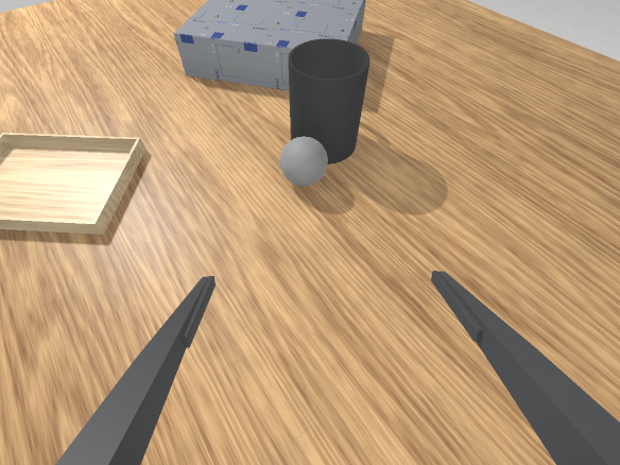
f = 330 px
Between the mug at (328, 99) and pixel (248, 132), the one that comes first in depth is the mug at (328, 99).
In this photo, of the ball at (304, 160) and the box at (264, 30), the one closer to the camera is the ball.
Relative to the camera, the tray at (48, 183) sits at a depth of 0.395 m.
Between pixel (166, 10) and pixel (258, 201), the lens is nearest to pixel (258, 201).
The range from the camera to pixel (350, 405) is 0.263 m.
